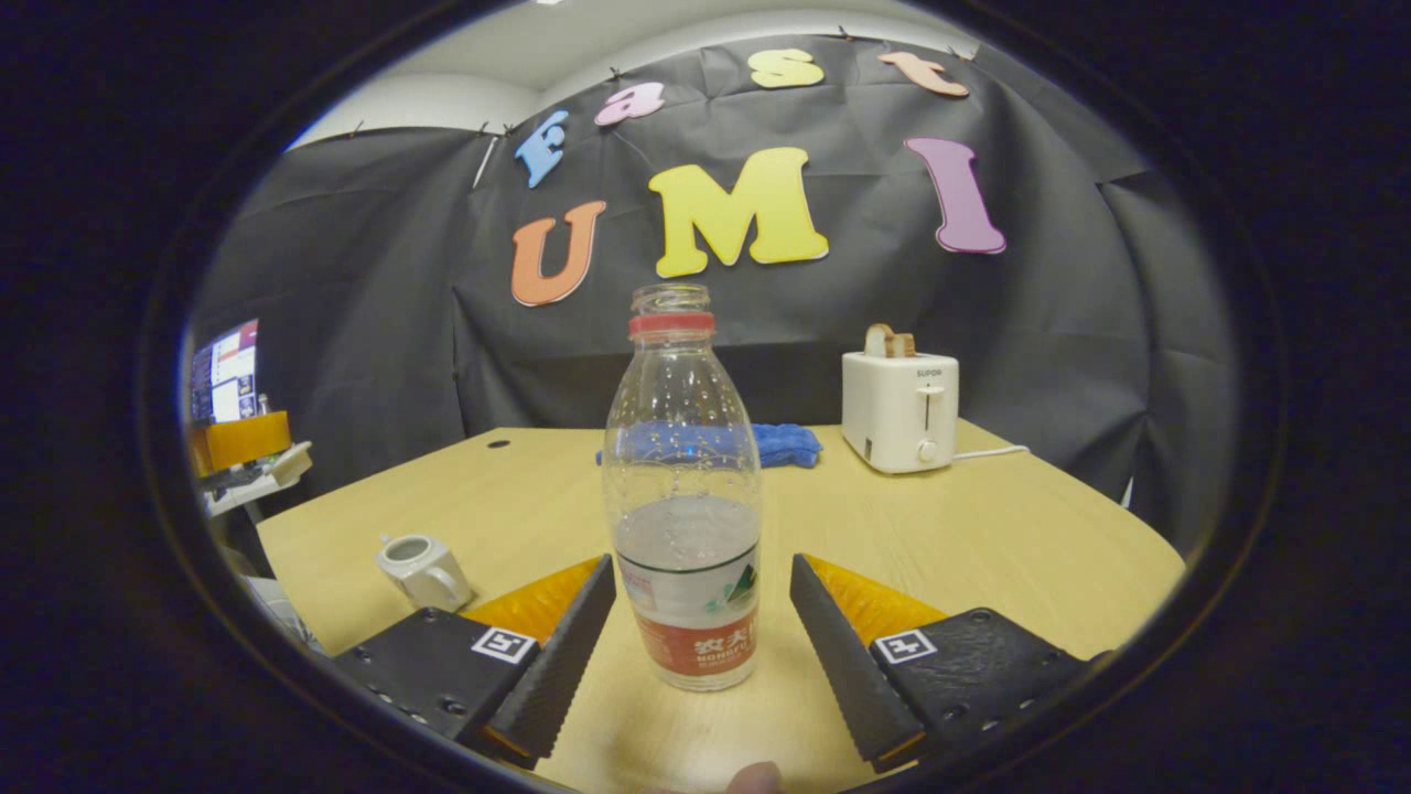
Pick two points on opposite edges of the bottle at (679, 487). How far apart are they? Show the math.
Physical size ≈ 5.5 cm
Edges: (603, 487), (760, 487)
Size in pixels = 760 - 603 = 157 px
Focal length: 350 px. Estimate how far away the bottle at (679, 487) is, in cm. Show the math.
Depth = focal length · physical size / size in pixels = 350 · 5.5 / 157 = 12.3 cm
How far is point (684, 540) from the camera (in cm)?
11.0
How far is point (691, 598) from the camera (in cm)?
11.1
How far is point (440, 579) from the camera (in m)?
0.15
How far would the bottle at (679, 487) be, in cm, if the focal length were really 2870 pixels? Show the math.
Depth = focal length · physical size / size in pixels = 2870 · 5.5 / 157 = 100.5 cm
